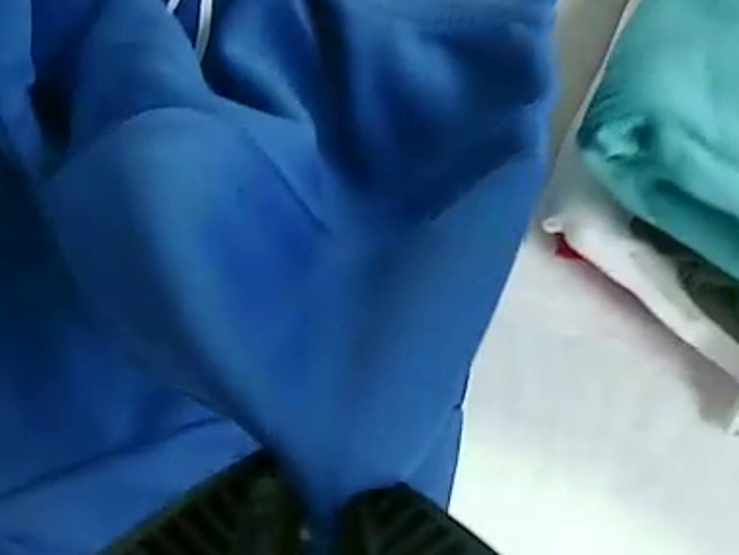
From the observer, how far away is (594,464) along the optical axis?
9.92 inches

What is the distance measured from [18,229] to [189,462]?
7.3cm

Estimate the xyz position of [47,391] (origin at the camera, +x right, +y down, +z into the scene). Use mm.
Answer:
(-80, 28, 215)

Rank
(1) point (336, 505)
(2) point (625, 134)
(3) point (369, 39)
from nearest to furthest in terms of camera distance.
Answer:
(1) point (336, 505) < (2) point (625, 134) < (3) point (369, 39)

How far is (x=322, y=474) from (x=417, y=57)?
0.409 ft

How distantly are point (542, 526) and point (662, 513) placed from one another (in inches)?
1.47

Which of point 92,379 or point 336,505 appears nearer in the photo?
point 336,505

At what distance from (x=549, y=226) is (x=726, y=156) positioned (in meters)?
0.062

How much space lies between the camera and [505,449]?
248 millimetres

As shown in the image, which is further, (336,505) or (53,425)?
(53,425)

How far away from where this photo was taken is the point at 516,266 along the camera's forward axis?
261mm

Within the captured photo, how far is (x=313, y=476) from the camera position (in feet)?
0.421

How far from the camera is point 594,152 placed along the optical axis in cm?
19.4

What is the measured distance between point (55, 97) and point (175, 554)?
0.151 metres

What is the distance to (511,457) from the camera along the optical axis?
24.8 cm

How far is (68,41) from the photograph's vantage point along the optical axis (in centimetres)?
22.2

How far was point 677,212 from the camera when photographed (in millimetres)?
198

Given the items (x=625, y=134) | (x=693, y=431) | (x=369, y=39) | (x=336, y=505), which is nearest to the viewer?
(x=336, y=505)

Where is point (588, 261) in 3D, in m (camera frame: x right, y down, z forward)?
(0.066, -0.005, 0.265)

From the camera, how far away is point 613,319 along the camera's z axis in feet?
0.862

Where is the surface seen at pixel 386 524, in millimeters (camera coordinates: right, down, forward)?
(2, 33, 113)

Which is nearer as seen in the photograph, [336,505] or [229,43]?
[336,505]

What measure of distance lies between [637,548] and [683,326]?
6.5 centimetres
